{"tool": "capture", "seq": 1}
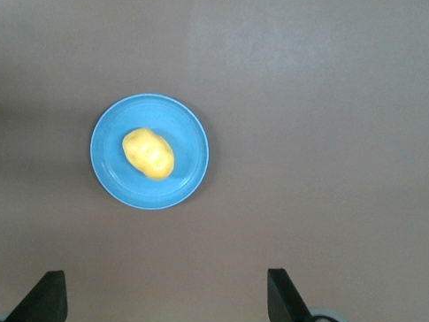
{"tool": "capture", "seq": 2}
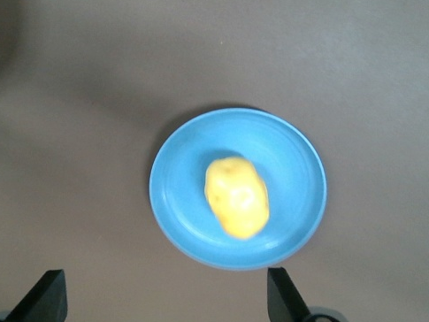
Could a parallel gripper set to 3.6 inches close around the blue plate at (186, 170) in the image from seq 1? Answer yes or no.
No.

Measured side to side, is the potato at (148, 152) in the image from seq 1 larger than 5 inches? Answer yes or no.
No.

